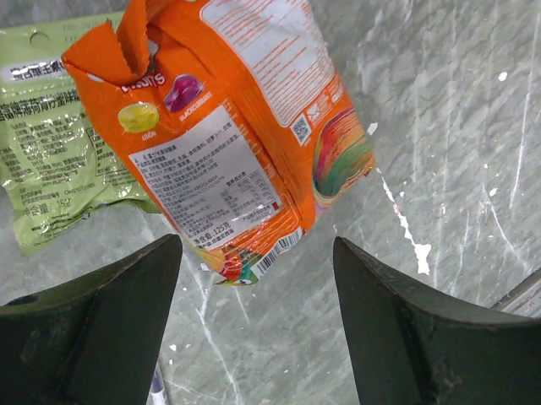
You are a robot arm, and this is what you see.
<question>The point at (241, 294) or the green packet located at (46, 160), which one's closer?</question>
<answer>The green packet located at (46, 160), by the look of it.</answer>
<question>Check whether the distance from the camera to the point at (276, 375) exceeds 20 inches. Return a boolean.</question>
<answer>False</answer>
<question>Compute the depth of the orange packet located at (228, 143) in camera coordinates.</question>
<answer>The depth is 5.6 inches.</answer>
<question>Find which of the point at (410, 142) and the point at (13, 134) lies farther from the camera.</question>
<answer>The point at (410, 142), by depth.</answer>
